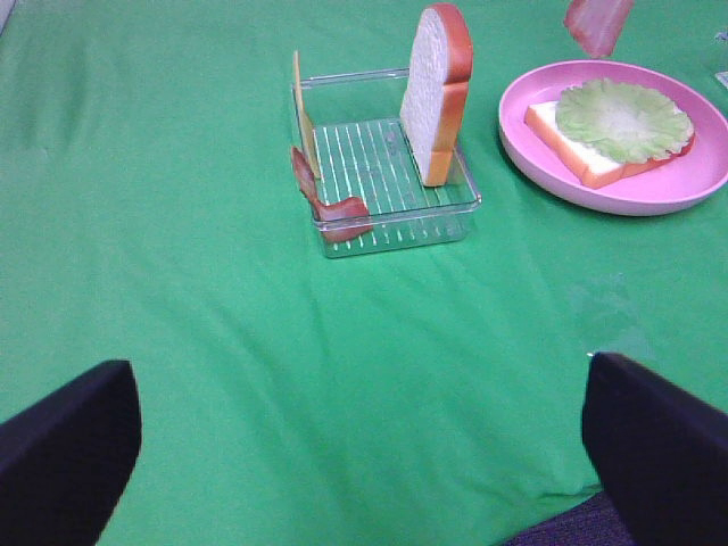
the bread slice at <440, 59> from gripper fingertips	37.5 cm
